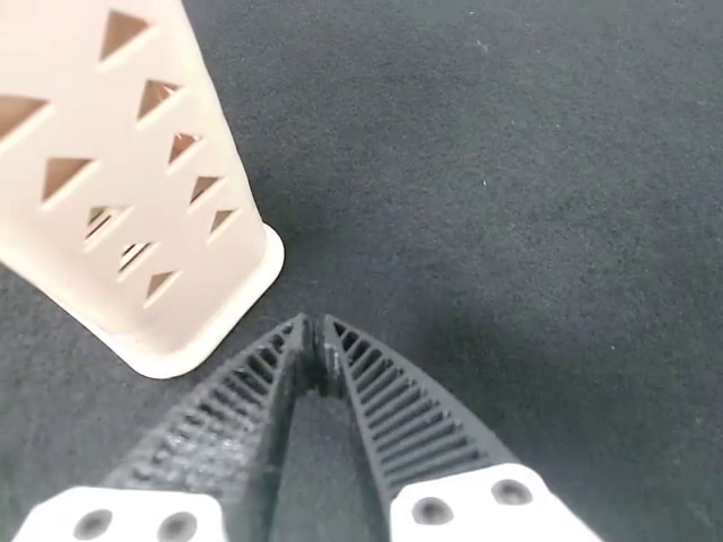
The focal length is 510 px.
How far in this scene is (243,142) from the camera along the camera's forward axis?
0.227m

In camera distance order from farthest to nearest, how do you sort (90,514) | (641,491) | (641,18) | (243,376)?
(641,18) → (641,491) → (243,376) → (90,514)

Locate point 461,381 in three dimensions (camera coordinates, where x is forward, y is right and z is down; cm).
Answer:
(16.8, 3.5, 3.9)

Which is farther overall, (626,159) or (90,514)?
(626,159)

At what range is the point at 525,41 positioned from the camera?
0.805 feet

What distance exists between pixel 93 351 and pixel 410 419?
136 mm

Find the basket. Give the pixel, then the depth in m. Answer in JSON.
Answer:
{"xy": [112, 171], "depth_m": 0.113}

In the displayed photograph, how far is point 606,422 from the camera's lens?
0.158 meters

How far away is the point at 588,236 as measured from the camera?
19.1 cm

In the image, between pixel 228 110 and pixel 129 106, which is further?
pixel 228 110

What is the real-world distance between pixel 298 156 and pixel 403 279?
7.5cm

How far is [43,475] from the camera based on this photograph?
0.163 meters

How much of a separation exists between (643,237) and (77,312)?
18.8 centimetres

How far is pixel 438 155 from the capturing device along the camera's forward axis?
215 mm

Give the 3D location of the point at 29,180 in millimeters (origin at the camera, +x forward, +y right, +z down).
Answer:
(98, -62, -16)

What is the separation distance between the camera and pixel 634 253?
7.33 inches

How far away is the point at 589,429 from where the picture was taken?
0.158m

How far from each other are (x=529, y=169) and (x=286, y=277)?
10.7cm
